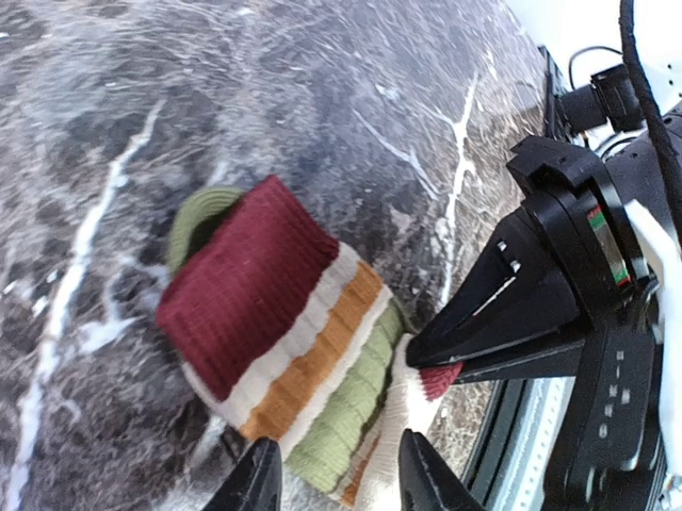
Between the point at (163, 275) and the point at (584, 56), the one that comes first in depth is the point at (163, 275).
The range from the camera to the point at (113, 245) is 0.104 metres.
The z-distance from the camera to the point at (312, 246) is 0.136 metres.
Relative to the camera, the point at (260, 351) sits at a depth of 0.118 metres.
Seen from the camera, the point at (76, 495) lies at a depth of 0.080 metres.
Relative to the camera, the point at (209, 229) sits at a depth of 0.124 metres.
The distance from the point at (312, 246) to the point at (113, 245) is 0.071 metres.
